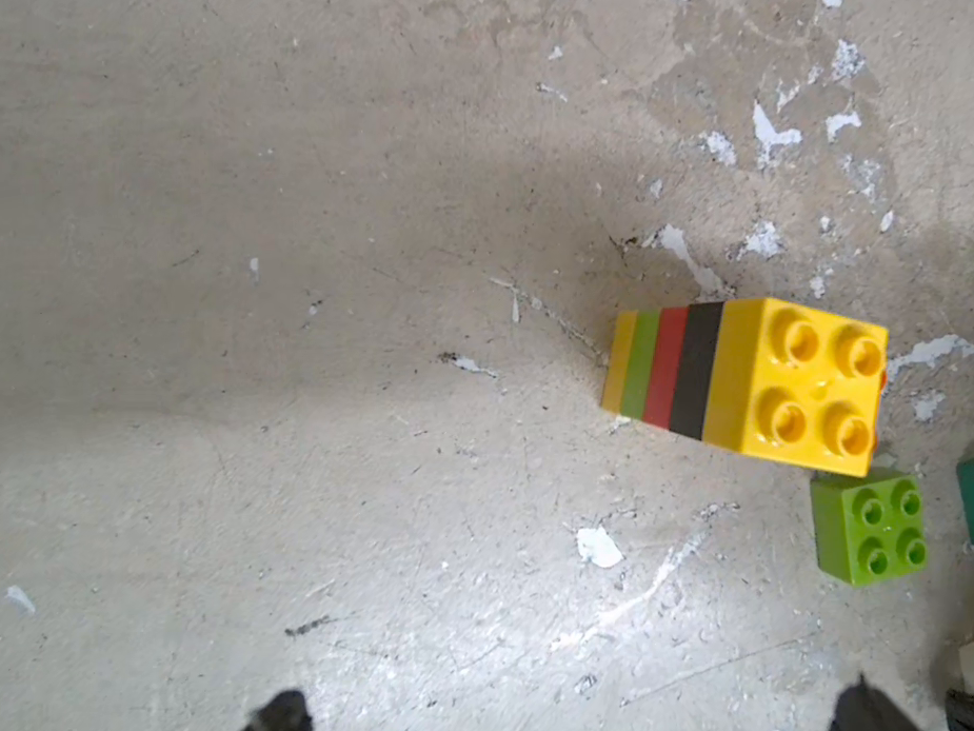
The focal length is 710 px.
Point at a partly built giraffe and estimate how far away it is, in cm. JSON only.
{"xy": [744, 391], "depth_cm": 14.9}
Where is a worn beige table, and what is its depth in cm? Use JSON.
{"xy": [133, 257], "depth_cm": 19.9}
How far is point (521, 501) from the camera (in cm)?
23.1
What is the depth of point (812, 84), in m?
0.264
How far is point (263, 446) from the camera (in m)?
0.209
